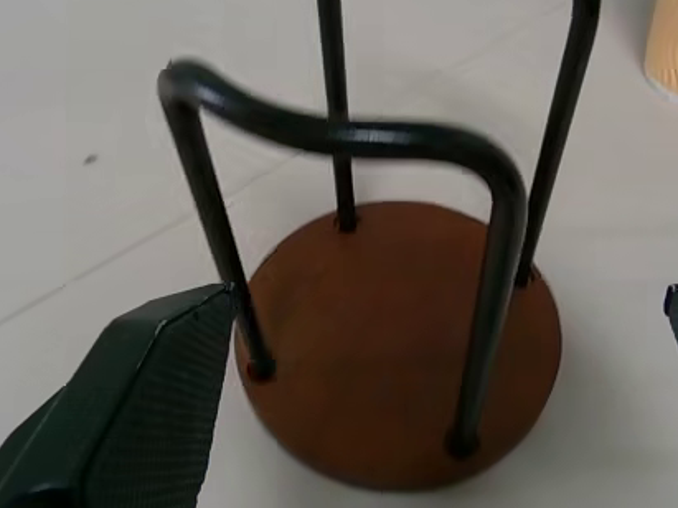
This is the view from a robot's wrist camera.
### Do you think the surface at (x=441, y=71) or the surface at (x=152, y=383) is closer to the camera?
The surface at (x=152, y=383).

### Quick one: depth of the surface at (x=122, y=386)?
Roughly 6.9 cm.

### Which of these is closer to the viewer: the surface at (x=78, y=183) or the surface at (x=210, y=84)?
The surface at (x=210, y=84).

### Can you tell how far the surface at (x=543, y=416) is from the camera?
Roughly 19.2 cm.

